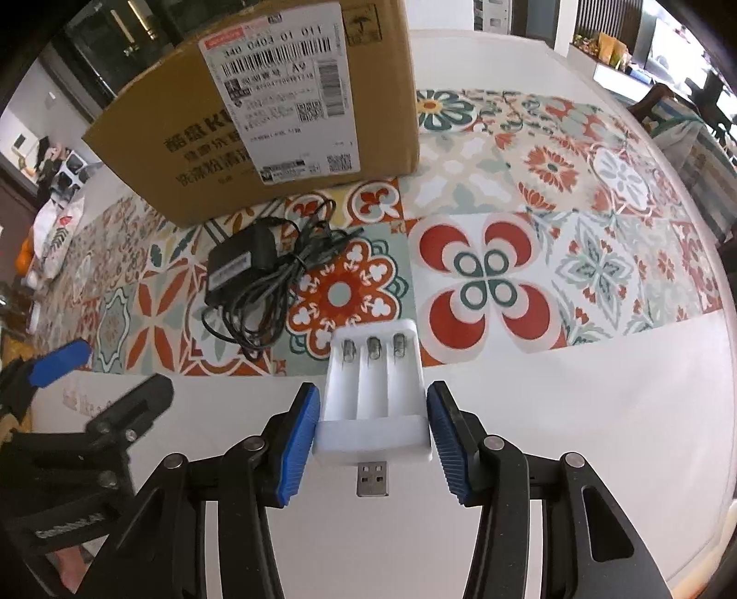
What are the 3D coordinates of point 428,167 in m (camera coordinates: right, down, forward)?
(0.044, -0.119, 0.200)

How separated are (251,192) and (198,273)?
8.2 centimetres

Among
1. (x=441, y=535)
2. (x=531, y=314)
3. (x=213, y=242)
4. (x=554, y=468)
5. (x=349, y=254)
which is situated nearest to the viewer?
(x=554, y=468)

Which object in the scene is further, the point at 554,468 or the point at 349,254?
the point at 349,254

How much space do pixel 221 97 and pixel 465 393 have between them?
0.728 ft

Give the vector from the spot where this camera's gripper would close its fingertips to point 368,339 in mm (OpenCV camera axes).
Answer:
(-3, -26, 10)

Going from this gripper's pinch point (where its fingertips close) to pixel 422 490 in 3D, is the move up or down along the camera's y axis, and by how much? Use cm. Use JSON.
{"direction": "down", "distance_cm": 6.0}

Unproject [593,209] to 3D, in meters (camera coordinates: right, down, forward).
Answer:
(0.179, -0.087, 0.167)

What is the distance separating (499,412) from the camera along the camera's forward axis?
0.142 meters

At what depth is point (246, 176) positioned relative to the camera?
0.585 ft

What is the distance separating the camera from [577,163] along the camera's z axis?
0.182 metres

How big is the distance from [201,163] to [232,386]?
0.161m

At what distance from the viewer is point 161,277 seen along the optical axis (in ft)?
0.715

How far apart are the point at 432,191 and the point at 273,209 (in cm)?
12.7

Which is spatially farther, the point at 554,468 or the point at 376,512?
the point at 376,512

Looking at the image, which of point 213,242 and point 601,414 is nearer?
point 601,414

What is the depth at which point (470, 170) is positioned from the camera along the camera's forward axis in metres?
0.193

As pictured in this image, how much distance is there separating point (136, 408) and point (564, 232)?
26.9 centimetres

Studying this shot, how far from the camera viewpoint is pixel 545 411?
0.446 ft

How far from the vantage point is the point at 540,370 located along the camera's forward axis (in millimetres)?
144

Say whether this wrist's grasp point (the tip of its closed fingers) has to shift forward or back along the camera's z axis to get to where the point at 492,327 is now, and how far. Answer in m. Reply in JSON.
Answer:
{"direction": "forward", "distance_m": 0.027}

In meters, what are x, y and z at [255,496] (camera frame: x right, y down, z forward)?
(-0.029, 0.044, 0.055)

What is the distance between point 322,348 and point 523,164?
8.46 inches

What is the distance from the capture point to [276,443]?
3.00 inches

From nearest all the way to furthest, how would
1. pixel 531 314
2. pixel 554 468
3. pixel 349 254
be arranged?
pixel 554 468, pixel 531 314, pixel 349 254

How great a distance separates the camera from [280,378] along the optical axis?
0.553 ft

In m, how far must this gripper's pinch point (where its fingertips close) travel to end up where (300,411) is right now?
0.044
